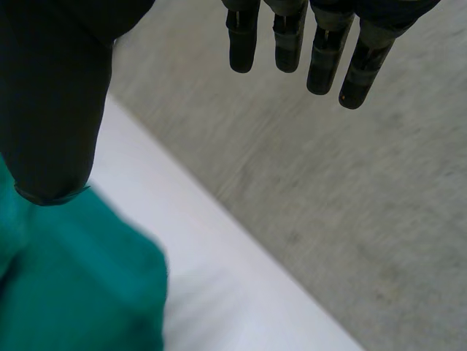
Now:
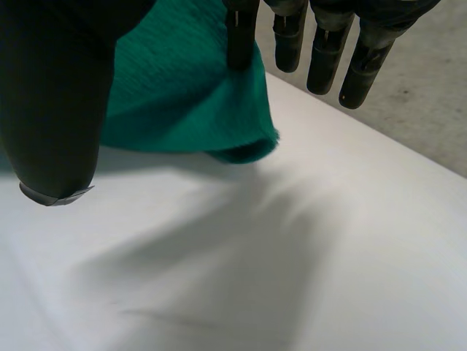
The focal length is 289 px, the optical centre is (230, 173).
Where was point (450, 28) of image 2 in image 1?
[326, 204]
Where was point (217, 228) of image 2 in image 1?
out of view
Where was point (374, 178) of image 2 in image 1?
[254, 317]
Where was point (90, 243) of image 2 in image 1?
out of view
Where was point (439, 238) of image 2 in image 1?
out of view
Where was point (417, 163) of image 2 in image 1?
[293, 296]
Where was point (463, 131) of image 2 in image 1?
[327, 275]
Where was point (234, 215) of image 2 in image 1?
out of view
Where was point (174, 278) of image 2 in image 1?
out of view
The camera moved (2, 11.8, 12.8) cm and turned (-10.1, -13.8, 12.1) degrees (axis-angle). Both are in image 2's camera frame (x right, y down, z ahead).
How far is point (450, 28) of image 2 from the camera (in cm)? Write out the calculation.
Match in image 1: (326, 204)
Lens distortion: small
Corrected for the turn = (326, 204) rotated by (10.1, 13.8, -12.1) degrees = (411, 122)
Shift in y = 122 − 28 = 94 px
Pixels from centre = 122 − 173 = -51 px
Depth = (focal length × move down − pixels from centre × move ahead) ÷ shift = (289 × 11.8 − (-51) × 12.8) ÷ 94 = (3410.2 − (-652.8)) ÷ 94 = 4063 ÷ 94 = 43.2 cm
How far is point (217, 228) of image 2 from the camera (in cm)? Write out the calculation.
Match in image 1: out of view, so can't triangulate
Depth ≈ 18.5 cm
